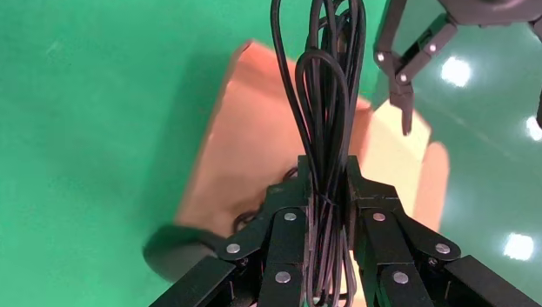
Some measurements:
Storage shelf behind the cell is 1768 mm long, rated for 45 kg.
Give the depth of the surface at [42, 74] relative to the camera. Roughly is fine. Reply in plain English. It's 36 centimetres away.
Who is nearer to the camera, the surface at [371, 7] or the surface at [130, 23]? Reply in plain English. the surface at [130, 23]
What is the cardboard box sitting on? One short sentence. The cardboard box is on a shiny green surface.
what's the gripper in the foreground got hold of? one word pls Cables
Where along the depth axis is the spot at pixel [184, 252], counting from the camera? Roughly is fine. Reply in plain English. 39 centimetres, roughly.
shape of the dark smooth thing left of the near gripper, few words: Rounded, with a curved end
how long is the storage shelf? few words 1768 mm long
